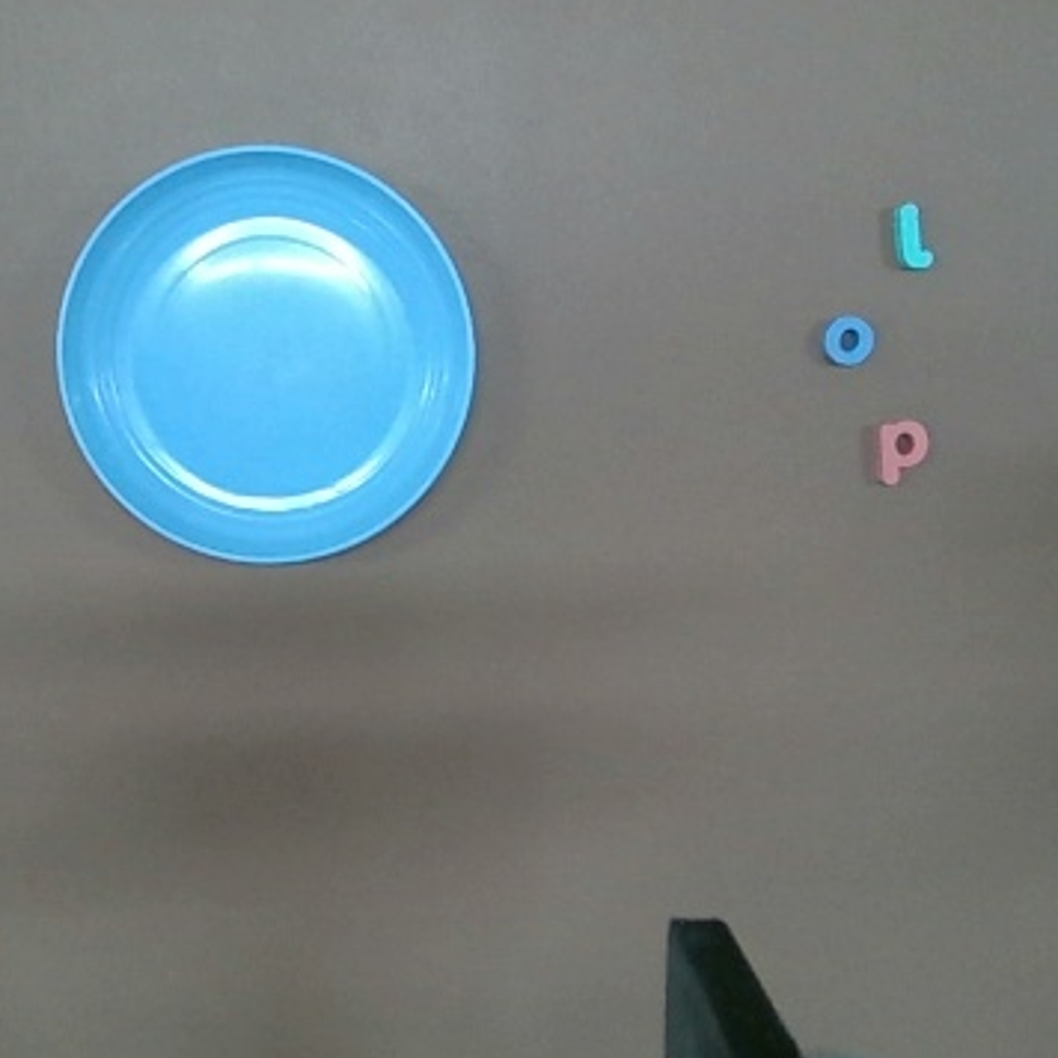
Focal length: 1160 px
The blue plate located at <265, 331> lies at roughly 56.1 cm from the camera.
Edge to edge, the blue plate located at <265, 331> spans 19.8 cm.
